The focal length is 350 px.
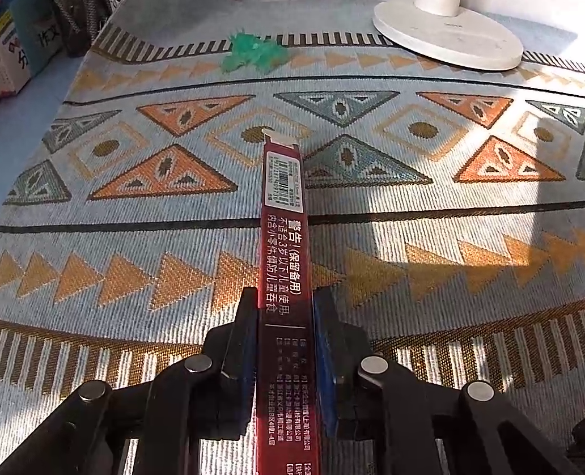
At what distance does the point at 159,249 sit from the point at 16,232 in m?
0.10

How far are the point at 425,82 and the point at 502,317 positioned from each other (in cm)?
18.0

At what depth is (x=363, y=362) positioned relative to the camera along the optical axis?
0.08m

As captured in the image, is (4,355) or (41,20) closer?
(4,355)

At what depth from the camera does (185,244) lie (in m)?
0.15

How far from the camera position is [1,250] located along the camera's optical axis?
0.15m

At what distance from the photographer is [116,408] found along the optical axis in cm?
6.8

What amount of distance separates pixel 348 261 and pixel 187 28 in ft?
0.97

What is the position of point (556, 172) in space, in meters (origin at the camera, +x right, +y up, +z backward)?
(0.167, 0.037, -0.170)

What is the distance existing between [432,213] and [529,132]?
0.390ft

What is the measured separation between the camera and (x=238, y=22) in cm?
30.3

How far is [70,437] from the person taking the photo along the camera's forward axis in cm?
5.3

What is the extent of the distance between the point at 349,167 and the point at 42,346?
17.3cm

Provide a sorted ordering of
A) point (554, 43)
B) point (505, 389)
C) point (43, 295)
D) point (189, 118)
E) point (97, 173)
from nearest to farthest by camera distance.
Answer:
point (505, 389), point (43, 295), point (97, 173), point (189, 118), point (554, 43)

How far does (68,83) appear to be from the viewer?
263mm

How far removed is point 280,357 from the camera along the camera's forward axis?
0.333 ft

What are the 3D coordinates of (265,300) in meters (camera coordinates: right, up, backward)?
(-0.009, -0.020, -0.110)

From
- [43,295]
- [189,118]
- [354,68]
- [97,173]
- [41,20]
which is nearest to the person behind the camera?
[43,295]

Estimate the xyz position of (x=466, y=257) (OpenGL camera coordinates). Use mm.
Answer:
(77, -10, -141)

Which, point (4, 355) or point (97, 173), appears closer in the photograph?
point (4, 355)

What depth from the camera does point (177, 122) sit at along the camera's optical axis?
0.20 metres

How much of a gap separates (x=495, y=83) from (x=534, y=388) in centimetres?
23.4
